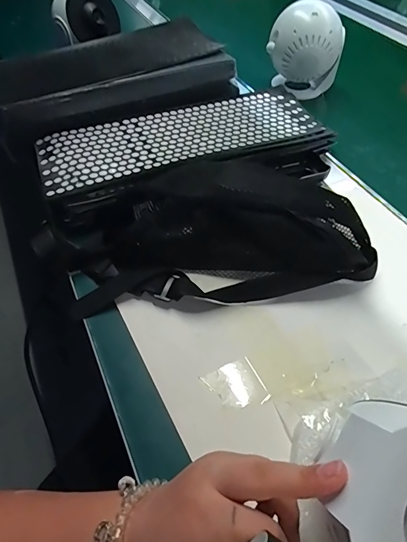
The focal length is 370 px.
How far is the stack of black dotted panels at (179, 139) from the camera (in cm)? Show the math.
Edge pixels: (43, 190), (304, 108)
Physical size: about 37.0 cm
Size in the image = sqrt((304 - 43)^2 + (190 - 108)^2) = 274 px
Depth = focal length * physical size / size in the image = 370 * 37.0 / 274 = 50.0 cm
